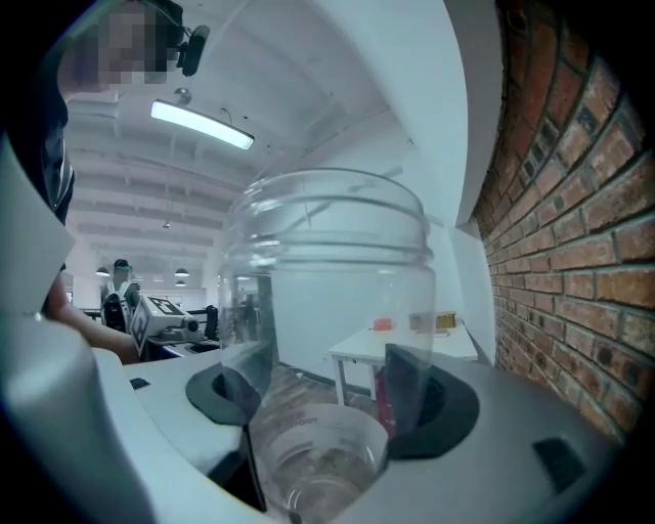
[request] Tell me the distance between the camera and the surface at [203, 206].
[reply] 2.94 meters
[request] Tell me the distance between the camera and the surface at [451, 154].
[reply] 0.40 meters
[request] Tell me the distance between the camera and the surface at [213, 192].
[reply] 2.81 meters
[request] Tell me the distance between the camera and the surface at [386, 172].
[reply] 1.26 meters
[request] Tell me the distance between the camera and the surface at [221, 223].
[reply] 4.26 meters
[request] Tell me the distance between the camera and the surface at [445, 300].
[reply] 0.97 meters
